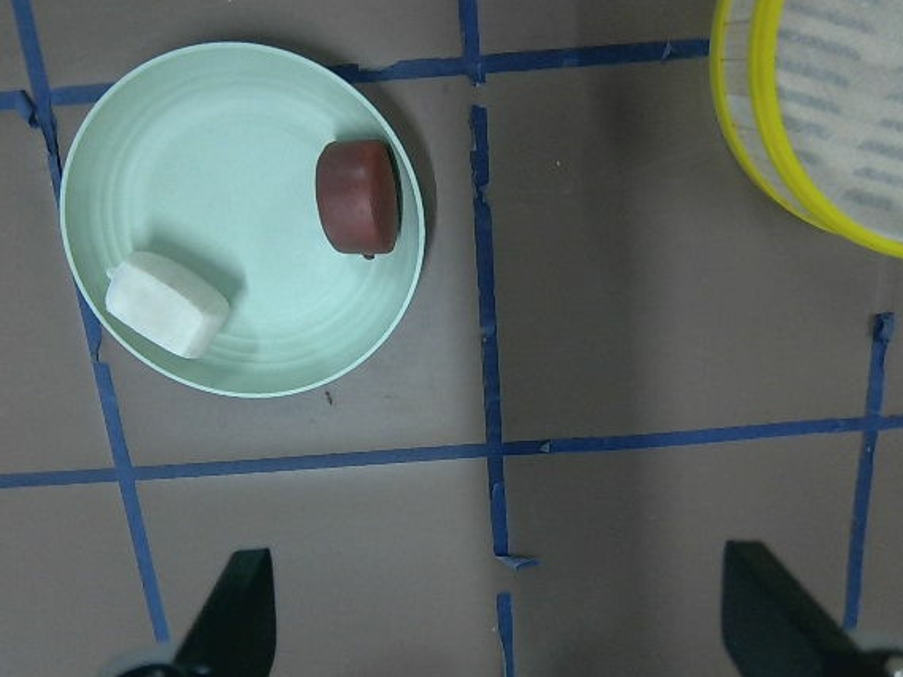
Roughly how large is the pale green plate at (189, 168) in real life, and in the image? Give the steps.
True span ≈ 19.6 cm
Edge pixels: (111, 90), (373, 351)
Span in the image = √((373 − 111)² + (351 − 90)²) = 370 px
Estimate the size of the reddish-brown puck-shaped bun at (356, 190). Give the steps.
True span ≈ 5.8 cm
Edge pixels: (354, 142), (359, 253)
Span in the image = √((359 − 354)² + (253 − 142)²) = 111 px
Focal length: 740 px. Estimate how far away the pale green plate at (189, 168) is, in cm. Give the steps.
Distance from the camera = focal length × true span / span in the image = 740 × 19.6 / 370 = 39.2 cm
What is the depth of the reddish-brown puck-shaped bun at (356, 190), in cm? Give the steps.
Distance from the camera = focal length × true span / span in the image = 740 × 5.8 / 111 = 38.7 cm
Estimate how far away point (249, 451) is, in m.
0.474
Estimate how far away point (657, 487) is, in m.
0.483
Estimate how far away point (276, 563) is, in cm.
50.1
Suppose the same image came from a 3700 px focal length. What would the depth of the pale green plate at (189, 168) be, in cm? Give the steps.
Distance from the camera = focal length × true span / span in the image = 3700 × 19.6 / 370 = 196.0 cm
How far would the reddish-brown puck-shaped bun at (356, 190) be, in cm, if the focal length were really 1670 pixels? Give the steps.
Distance from the camera = focal length × true span / span in the image = 1670 × 5.8 / 111 = 87.3 cm
